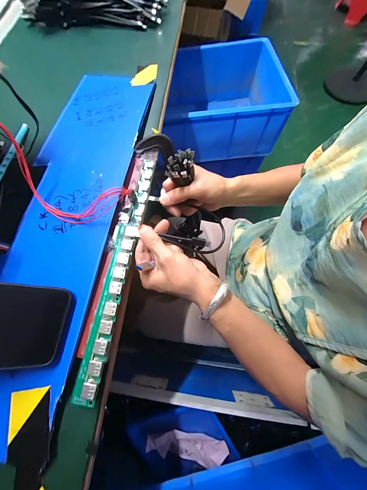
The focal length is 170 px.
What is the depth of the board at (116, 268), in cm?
21.6
